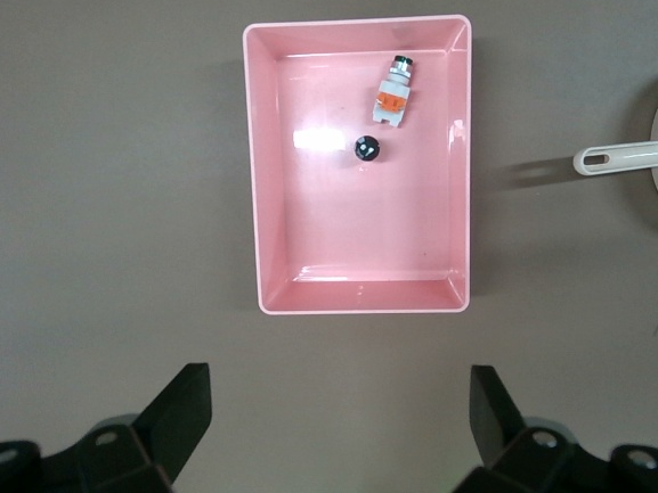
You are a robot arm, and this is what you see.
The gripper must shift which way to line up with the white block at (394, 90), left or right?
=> Right.
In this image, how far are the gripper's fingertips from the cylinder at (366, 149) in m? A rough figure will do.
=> 0.42m.
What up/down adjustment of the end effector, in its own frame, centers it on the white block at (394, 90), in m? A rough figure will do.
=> Up: 0.19m.
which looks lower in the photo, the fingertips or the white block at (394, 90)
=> The fingertips.
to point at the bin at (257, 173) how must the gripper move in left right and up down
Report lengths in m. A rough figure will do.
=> Left: 0.12m, up: 0.09m.
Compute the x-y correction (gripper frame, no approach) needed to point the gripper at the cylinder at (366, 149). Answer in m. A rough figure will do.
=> Right: 0.01m, up: 0.12m.
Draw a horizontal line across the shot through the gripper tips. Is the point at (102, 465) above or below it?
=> Below.
